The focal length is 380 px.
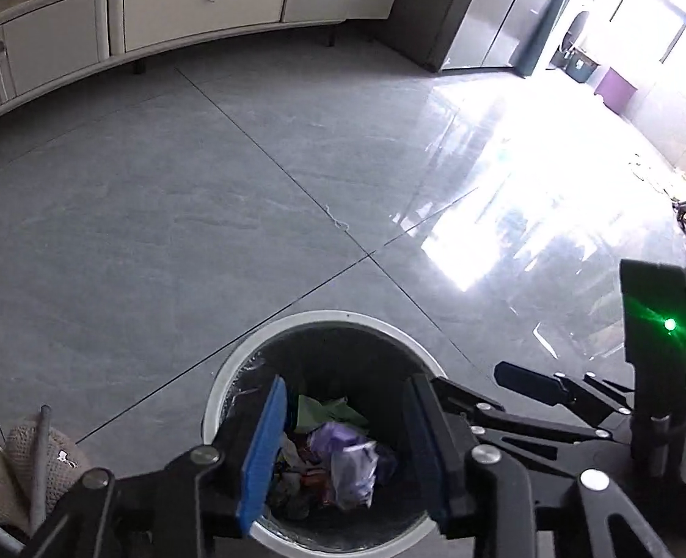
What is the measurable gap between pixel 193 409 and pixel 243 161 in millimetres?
577

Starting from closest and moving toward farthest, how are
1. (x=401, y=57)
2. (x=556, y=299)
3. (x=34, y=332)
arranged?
(x=34, y=332) → (x=556, y=299) → (x=401, y=57)

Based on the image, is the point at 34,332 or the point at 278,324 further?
the point at 34,332

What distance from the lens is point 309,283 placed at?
2.311 ft

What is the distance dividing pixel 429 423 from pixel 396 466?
373 mm

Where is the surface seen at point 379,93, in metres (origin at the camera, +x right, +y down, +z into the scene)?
(0.126, -0.653, 1.203)

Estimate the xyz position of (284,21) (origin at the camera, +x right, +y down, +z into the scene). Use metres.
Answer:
(-0.207, -0.909, 1.085)

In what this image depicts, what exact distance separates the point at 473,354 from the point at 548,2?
80.41 inches

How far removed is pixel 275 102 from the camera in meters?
1.017

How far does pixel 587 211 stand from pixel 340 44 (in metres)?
1.217

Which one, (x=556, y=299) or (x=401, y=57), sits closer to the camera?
(x=556, y=299)

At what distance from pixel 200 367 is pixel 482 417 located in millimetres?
506

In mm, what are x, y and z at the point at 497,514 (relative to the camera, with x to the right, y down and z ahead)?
(30, 46, 59)

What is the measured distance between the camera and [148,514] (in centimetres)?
6.3

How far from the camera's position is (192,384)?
544 millimetres

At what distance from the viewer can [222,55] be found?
1.128m

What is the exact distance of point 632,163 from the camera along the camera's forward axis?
1.808 meters

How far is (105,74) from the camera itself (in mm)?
943

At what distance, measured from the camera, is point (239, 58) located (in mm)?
1138

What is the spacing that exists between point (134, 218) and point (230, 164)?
26.4 centimetres

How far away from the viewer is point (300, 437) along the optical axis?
0.450m

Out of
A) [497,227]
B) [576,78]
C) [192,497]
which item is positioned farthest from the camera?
[576,78]

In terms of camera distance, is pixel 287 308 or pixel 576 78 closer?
pixel 287 308
